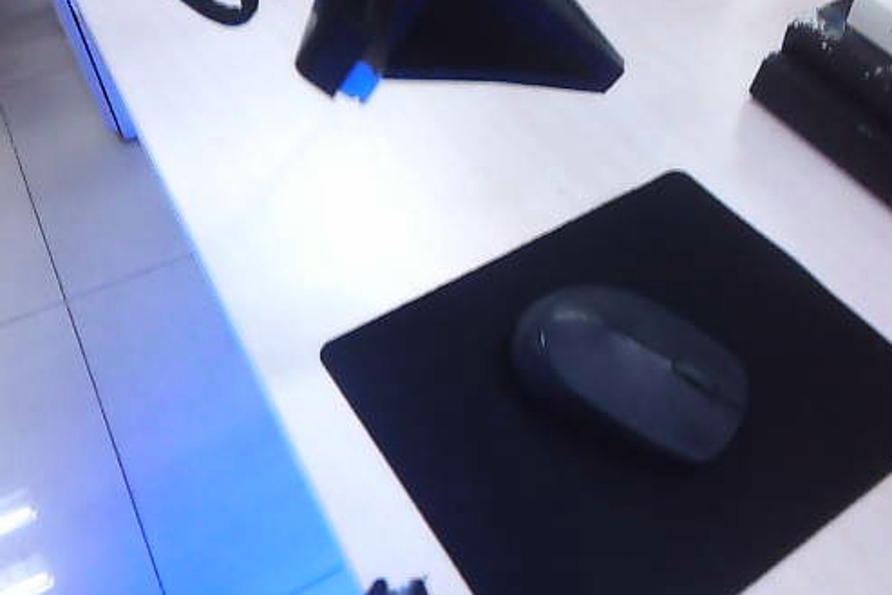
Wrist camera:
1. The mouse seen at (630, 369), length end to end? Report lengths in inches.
Around 3.8 inches long.
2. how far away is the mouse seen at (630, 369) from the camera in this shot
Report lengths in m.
Looks like 0.326 meters.
